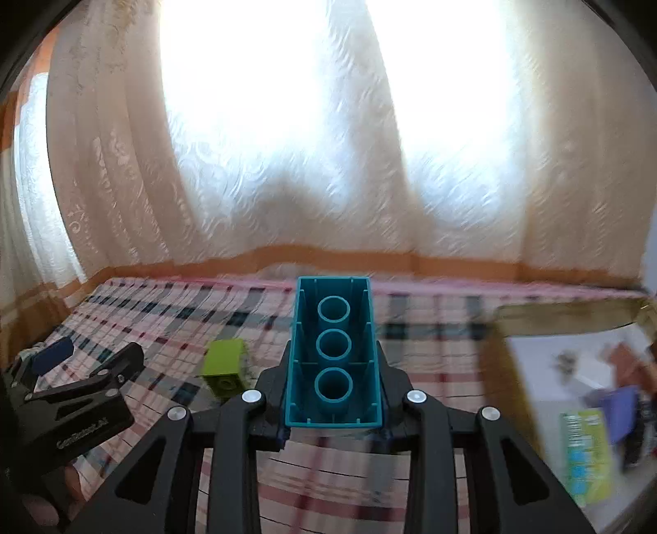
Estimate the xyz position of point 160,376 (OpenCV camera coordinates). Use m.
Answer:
(-0.169, 0.093, 0.196)

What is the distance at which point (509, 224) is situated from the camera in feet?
0.75

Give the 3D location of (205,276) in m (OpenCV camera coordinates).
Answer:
(-0.193, -0.010, 0.352)

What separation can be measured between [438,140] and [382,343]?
7.97 inches

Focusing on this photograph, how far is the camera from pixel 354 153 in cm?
22.3

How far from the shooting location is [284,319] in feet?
0.86

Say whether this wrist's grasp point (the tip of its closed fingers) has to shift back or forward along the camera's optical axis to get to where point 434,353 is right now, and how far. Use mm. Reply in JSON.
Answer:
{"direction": "forward", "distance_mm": 73}

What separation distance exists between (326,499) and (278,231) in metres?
0.30

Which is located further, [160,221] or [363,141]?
[160,221]

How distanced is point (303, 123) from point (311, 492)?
31.9 cm

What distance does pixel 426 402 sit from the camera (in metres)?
0.07

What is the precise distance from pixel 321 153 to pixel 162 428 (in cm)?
25.9

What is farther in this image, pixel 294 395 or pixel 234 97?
pixel 234 97

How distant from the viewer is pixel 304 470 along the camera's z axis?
0.418 ft

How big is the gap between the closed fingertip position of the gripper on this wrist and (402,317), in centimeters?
13.5

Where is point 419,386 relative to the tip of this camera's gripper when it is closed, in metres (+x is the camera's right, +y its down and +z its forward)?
(0.067, 0.043, 0.046)

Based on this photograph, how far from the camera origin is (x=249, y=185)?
0.29 metres

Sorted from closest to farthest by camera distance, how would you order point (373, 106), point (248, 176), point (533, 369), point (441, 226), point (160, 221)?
point (533, 369), point (373, 106), point (441, 226), point (248, 176), point (160, 221)

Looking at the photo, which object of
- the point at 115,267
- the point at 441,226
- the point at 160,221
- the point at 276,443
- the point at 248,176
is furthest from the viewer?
the point at 115,267

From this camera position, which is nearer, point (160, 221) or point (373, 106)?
point (373, 106)

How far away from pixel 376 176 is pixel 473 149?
0.344ft

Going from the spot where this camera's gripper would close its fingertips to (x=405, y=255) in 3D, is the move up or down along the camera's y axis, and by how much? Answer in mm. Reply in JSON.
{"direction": "up", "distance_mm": 69}

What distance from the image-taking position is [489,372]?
149 mm

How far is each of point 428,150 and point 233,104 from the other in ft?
0.76

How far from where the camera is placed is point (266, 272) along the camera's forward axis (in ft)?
1.14

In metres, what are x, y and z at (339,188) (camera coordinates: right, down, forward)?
(0.008, -0.100, 0.253)

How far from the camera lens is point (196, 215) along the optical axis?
0.963ft
